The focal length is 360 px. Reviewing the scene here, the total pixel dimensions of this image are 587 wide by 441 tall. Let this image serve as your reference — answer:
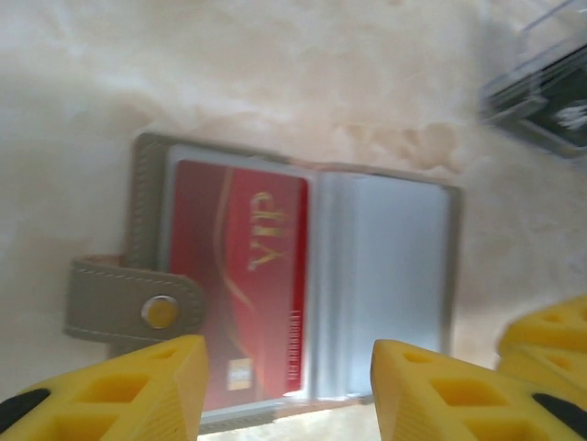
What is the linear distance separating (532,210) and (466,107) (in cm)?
8.6

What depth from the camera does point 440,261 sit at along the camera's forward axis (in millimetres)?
179

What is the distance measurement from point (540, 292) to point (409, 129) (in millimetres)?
148

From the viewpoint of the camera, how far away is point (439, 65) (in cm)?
19.8

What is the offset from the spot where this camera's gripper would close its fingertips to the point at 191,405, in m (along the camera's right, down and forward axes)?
(-0.022, 0.007, -0.013)

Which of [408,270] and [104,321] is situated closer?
[104,321]

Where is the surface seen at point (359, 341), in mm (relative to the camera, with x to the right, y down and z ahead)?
(30, 50, 153)

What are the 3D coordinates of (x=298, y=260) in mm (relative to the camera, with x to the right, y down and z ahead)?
(4, 14, 142)

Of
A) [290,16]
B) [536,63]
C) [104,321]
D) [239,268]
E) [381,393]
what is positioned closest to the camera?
[381,393]

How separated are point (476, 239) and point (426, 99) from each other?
0.275ft

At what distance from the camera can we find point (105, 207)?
0.12 m

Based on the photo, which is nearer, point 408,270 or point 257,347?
point 257,347

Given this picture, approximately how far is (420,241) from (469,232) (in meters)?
0.05

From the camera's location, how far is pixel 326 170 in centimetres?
16.0

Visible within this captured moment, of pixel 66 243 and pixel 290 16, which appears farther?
pixel 290 16

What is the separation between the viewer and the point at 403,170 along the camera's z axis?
182mm

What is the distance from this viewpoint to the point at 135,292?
0.357ft

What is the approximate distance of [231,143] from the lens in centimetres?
14.0

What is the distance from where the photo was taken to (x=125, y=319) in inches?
4.27

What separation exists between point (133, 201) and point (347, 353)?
102 mm

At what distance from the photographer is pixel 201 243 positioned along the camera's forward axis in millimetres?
126

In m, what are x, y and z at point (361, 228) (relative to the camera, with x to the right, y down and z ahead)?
(0.033, 0.002, 0.159)

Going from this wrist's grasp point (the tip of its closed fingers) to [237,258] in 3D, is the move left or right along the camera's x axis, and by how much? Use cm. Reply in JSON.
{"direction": "left", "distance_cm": 1.9}

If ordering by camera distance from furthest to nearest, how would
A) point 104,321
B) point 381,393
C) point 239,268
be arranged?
point 239,268 → point 104,321 → point 381,393

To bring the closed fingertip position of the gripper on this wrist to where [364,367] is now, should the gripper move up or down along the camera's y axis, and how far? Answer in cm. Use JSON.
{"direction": "down", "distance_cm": 2.7}

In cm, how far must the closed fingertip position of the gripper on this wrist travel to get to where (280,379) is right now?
5.0

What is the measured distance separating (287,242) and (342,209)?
32 millimetres
